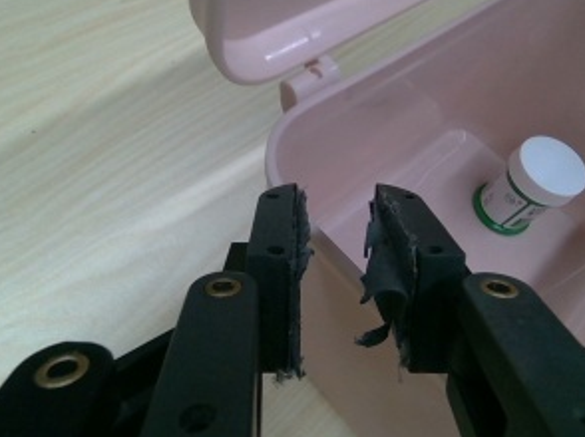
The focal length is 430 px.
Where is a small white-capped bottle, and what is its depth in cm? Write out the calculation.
Pixel: (542, 181)
Edge pixels: (491, 227), (570, 148)
Size in pixels = sqrt((570 - 491)**2 + (227 - 148)**2) = 112 px
Real size ~ 6.4 cm
Depth = focal length * real size / size in pixels = 430 * 6.4 / 112 = 24.6 cm
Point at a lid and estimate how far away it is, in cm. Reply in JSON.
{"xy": [277, 10], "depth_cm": 14.3}
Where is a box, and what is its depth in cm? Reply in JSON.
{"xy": [572, 64], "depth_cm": 24.1}
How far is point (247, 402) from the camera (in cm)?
5.1
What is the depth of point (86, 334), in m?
0.207
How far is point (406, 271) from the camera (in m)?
0.082
